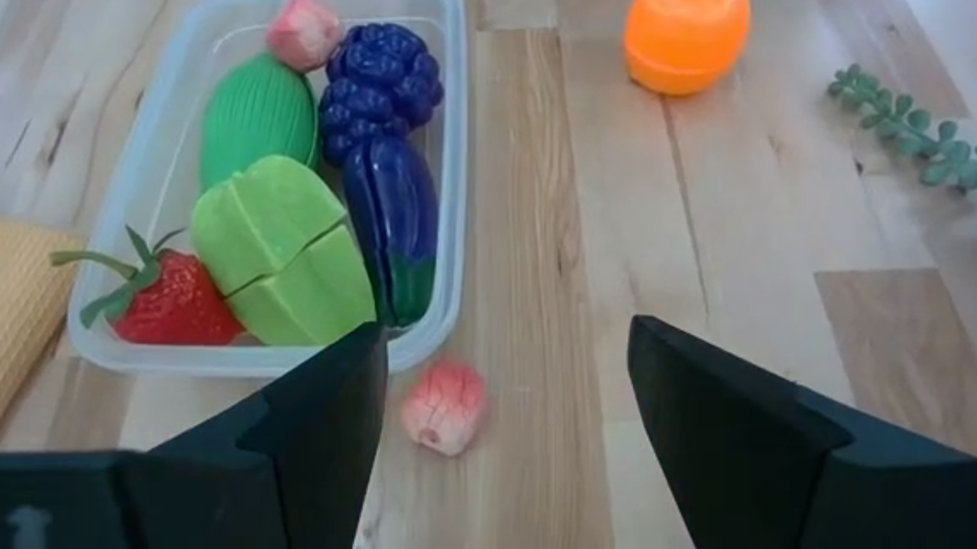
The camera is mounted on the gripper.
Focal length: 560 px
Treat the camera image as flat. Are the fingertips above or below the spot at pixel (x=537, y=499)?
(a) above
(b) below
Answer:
a
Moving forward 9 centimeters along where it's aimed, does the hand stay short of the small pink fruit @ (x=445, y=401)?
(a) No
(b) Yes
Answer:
a
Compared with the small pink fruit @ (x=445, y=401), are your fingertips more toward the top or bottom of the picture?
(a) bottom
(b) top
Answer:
b
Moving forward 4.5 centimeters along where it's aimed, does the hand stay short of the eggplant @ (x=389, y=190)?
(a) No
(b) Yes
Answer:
b
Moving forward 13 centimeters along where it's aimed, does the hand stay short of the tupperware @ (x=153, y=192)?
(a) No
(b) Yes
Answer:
a
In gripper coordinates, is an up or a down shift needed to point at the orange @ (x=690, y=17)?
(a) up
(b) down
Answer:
a
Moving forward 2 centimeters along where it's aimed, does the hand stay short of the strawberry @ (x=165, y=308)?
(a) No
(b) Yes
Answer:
b
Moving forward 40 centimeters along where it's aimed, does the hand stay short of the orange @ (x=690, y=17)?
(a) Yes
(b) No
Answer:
b
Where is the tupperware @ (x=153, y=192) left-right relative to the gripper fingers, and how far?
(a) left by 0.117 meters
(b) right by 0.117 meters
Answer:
a
